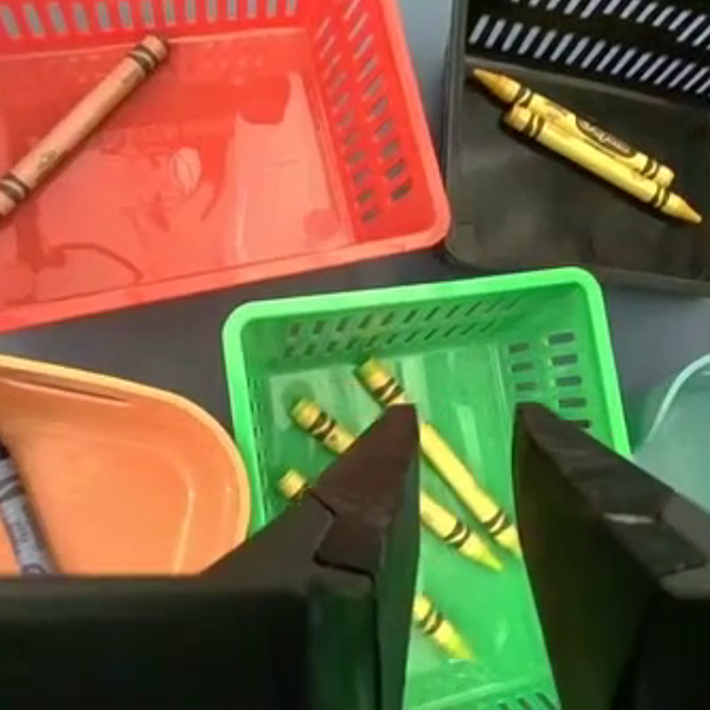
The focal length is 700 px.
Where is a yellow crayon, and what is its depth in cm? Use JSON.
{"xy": [587, 146], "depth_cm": 27.2}
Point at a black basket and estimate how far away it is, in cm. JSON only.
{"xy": [651, 114], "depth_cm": 29.2}
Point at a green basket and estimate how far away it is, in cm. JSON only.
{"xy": [427, 348], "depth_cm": 24.9}
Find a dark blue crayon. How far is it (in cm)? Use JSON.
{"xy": [7, 502], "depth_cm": 20.3}
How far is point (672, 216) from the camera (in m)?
0.285
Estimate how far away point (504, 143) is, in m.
0.270
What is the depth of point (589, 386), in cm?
21.4
